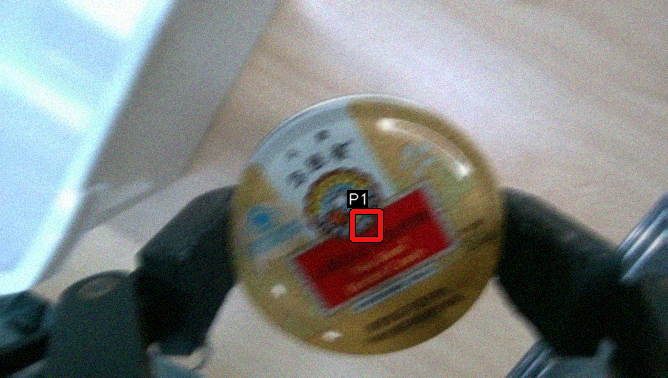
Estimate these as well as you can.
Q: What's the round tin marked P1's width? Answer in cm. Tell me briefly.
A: Around 6.6 centimeters across.
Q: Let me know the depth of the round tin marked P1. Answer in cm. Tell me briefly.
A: Roughly 8.1 centimeters.
